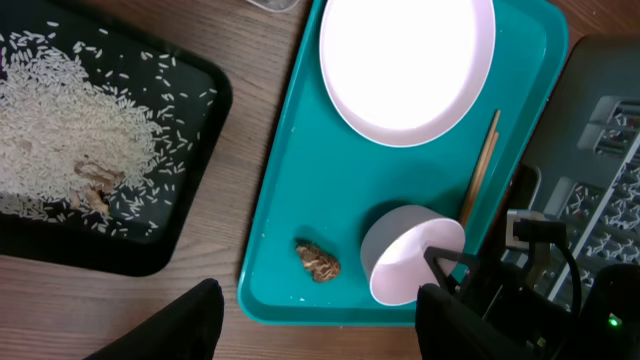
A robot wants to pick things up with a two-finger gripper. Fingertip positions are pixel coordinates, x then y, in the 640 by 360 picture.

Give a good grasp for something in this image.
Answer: [[295, 269], [336, 243]]

